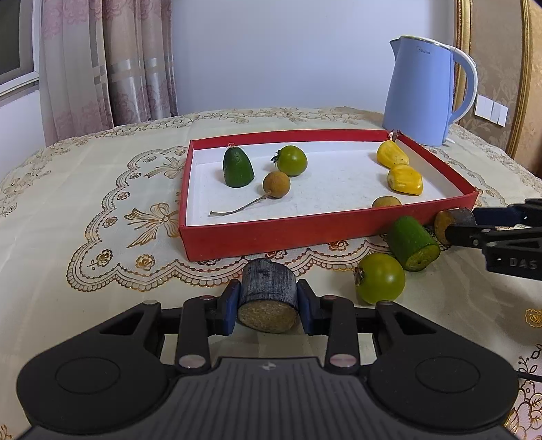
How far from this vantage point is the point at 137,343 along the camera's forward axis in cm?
6.2

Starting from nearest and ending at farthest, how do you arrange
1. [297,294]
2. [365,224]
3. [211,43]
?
[297,294]
[365,224]
[211,43]

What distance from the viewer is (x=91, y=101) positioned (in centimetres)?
62.5

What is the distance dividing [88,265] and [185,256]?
9.3 cm

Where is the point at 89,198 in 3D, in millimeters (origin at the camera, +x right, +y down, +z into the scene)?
(-230, -28, 267)

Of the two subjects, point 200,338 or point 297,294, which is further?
point 297,294

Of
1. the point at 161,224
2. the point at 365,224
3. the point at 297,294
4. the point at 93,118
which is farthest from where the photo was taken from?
the point at 93,118

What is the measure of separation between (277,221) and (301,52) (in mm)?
1131

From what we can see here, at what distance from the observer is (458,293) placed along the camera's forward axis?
16.3 centimetres

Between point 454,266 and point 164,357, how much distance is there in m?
0.240

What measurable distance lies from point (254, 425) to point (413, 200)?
29.2cm

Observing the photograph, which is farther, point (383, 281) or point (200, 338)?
point (383, 281)

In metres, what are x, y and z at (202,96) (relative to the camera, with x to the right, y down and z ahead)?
(-0.346, -0.627, 1.167)

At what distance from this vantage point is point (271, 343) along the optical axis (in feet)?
0.453

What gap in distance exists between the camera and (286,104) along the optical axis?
1148mm

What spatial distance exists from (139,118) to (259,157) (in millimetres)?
711

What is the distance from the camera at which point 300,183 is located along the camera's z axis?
0.942 ft

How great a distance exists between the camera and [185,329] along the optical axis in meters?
0.074

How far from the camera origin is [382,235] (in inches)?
8.63

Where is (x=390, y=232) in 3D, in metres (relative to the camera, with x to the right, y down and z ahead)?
(0.097, 0.010, 0.193)

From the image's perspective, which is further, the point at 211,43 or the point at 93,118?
the point at 211,43

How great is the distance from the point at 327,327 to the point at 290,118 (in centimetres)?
49.8

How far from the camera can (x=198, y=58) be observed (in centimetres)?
105.1
